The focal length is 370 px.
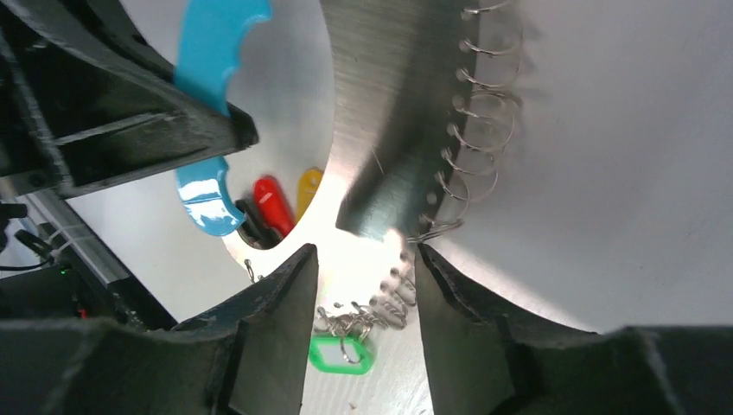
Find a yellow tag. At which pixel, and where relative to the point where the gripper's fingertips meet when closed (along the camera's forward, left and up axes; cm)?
[309, 188], offset (5.2, 3.1, 2.8)

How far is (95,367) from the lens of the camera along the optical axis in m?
0.033

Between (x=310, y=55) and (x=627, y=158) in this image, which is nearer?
(x=627, y=158)

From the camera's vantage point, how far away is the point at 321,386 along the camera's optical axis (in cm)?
22.4

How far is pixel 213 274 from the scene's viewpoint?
0.269m

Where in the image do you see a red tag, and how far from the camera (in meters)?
[270, 200], 0.216 meters

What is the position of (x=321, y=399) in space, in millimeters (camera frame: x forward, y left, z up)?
(226, 30, -117)

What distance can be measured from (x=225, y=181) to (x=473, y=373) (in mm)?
135

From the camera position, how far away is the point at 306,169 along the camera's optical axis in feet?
0.660

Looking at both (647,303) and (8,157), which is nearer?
(647,303)

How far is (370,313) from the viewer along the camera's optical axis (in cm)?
19.2

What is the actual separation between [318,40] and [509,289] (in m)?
0.145

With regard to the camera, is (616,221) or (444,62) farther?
(444,62)

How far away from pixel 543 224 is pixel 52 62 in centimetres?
20.9

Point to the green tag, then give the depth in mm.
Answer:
(340, 354), 208 mm

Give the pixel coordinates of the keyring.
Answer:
(462, 130)

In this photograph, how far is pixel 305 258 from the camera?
4.81 inches

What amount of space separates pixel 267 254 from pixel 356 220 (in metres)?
0.068

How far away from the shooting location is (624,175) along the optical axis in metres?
0.122

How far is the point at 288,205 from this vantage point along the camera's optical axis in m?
0.213

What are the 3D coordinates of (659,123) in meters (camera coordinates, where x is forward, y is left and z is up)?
(0.115, -0.091, 0.026)
